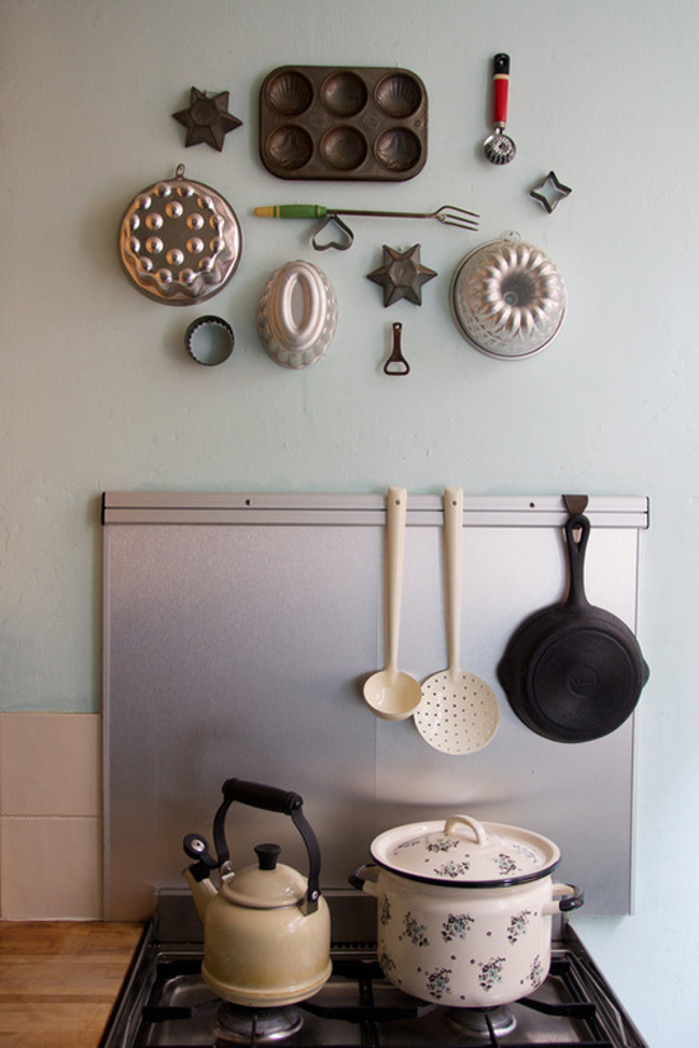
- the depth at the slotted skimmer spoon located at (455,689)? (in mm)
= 1792
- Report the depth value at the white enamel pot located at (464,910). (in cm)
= 157.8
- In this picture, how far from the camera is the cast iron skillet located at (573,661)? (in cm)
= 178.7
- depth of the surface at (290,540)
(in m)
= 1.794
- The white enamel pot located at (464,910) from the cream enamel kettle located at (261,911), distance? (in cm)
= 23.8
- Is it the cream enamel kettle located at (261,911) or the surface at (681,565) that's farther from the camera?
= surface at (681,565)
